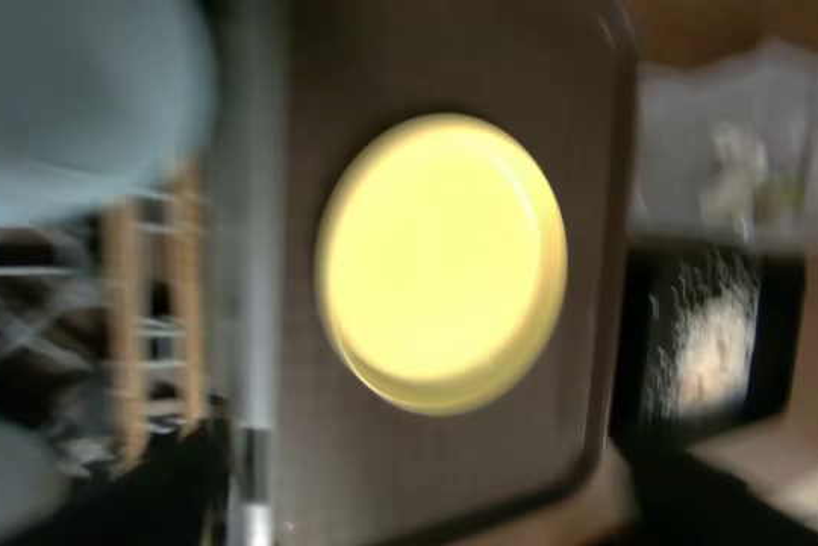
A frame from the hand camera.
[request] Looking at the image, is the round yellow plate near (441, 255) situated on the gripper's left or right?
[reply] right
[request] How far forward must the end effector still travel before its fingertips draw level with the round yellow plate?
[reply] 232 mm
